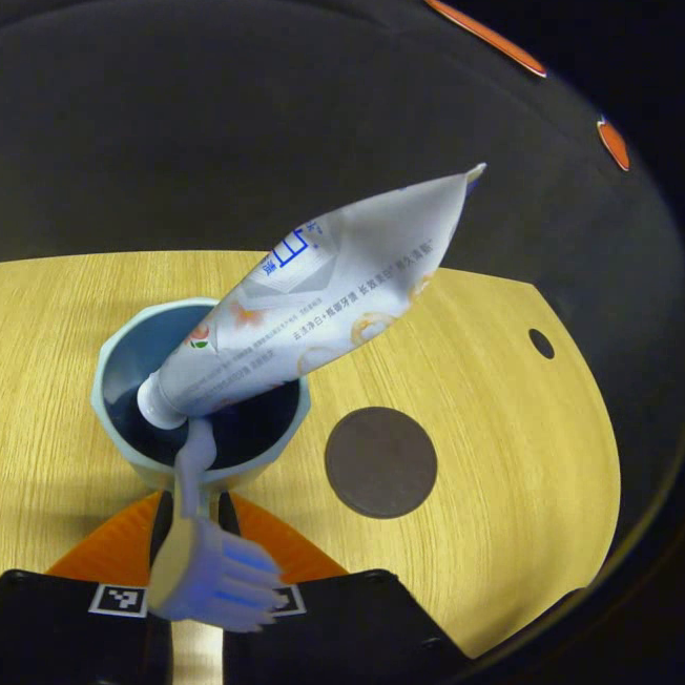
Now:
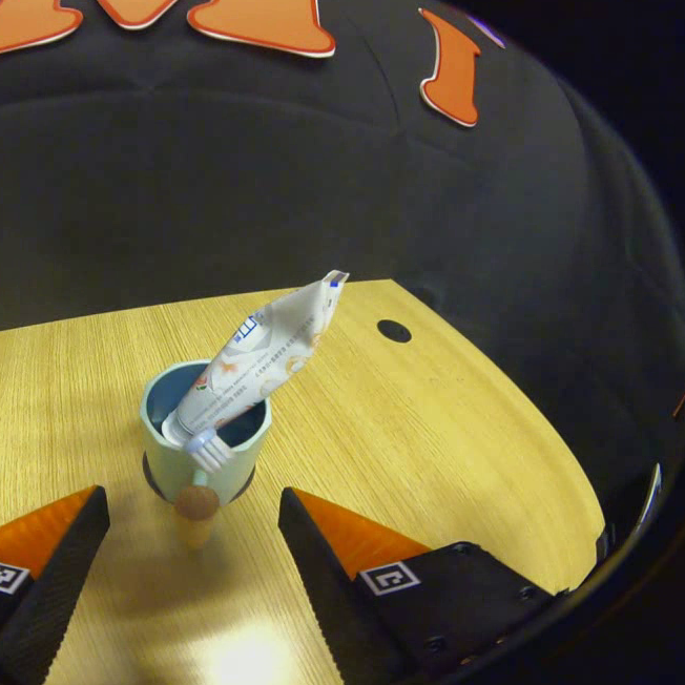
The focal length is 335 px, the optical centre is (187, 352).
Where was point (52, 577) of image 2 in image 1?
on the gripper
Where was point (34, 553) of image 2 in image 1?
on the gripper
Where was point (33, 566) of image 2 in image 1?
on the gripper
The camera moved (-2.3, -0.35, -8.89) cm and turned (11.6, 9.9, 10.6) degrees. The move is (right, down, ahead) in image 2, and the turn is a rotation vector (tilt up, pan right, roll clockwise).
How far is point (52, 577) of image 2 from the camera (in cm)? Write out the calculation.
Match in image 1: it moves with the camera, so can't triangulate
Depth by eye ≈ 6.9 cm
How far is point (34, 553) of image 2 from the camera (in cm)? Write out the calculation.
Match in image 1: it moves with the camera, so can't triangulate
Depth by eye ≈ 7.8 cm
